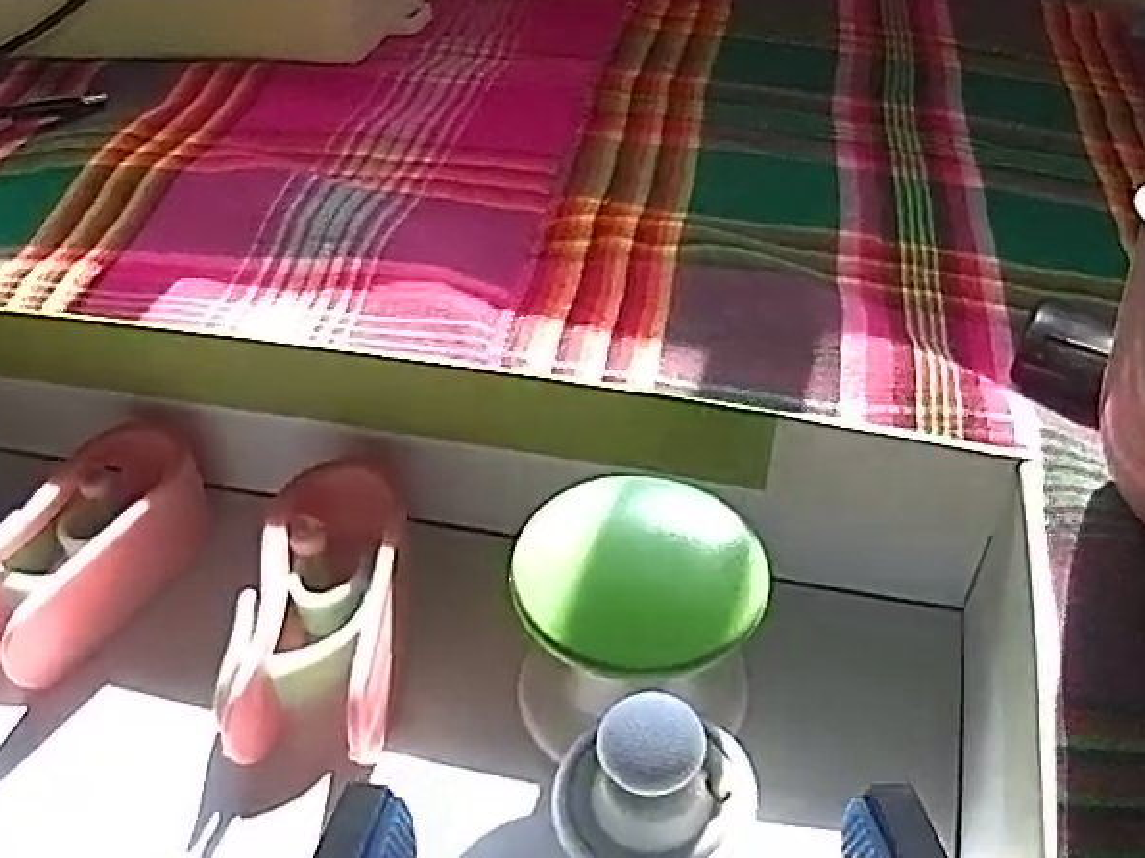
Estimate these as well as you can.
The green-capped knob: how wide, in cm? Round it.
Roughly 3cm.
